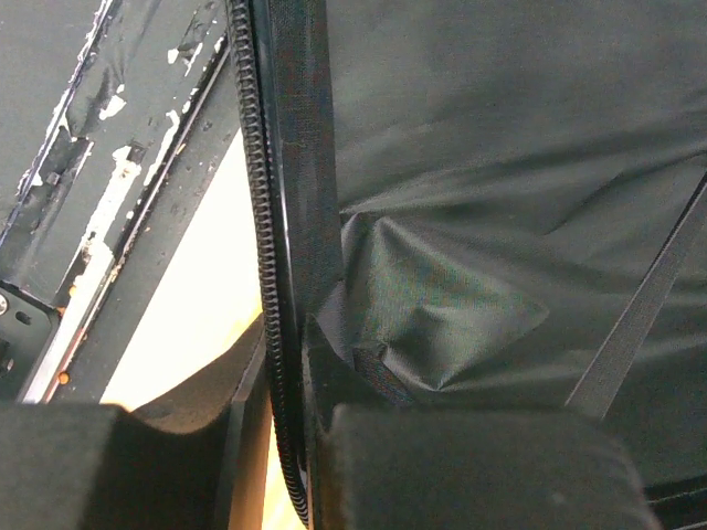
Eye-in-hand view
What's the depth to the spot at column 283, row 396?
4.6 inches.
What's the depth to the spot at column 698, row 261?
10.4 inches.
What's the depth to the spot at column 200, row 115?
10.3 inches.
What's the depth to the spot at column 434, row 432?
1.3 inches.
